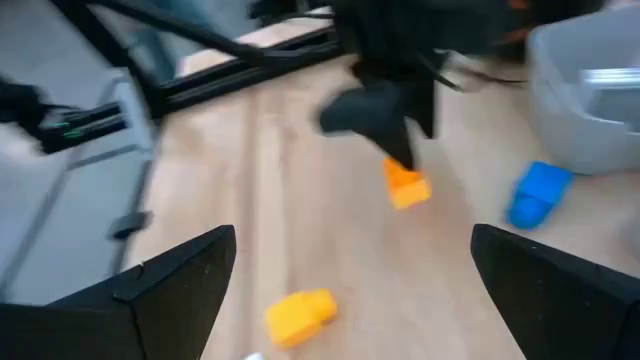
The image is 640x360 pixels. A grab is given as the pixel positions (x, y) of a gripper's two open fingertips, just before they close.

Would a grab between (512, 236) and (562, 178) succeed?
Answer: No

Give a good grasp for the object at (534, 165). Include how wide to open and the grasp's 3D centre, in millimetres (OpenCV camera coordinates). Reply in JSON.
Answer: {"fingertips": [[502, 191], [567, 217]], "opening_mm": 55, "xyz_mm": [196, 20, 296]}

